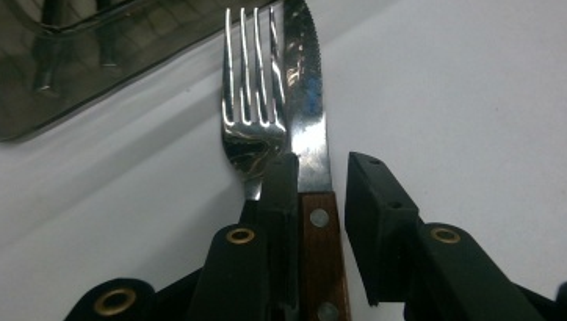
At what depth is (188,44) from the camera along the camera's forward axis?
0.456 ft

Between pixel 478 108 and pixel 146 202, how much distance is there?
0.134 meters

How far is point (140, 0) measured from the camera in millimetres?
110

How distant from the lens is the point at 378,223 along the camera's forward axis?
0.073 meters

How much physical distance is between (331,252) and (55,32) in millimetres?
100

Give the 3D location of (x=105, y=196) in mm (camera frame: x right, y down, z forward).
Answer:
(-60, 12, 116)

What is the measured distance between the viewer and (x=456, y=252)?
0.206 ft

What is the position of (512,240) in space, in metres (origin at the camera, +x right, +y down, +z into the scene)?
(0.080, 0.028, 0.116)

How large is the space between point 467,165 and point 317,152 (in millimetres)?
66

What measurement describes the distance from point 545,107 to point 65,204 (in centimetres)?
18.9

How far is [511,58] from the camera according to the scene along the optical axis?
15.0 cm

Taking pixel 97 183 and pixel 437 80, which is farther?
pixel 437 80

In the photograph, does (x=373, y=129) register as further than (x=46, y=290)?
Yes

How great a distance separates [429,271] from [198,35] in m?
0.122

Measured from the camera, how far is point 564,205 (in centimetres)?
12.2

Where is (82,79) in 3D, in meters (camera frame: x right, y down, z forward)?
(-0.069, -0.028, 0.118)

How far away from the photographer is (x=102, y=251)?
108 millimetres

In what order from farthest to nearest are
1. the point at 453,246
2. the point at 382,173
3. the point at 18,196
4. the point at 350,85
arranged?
the point at 350,85, the point at 18,196, the point at 382,173, the point at 453,246

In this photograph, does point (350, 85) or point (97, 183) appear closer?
point (97, 183)

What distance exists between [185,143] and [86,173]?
3.5 cm

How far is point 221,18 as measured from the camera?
14.0cm

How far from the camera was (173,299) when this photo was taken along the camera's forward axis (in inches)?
2.51

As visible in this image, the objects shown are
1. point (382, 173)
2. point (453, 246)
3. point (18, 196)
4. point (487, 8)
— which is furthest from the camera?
point (487, 8)
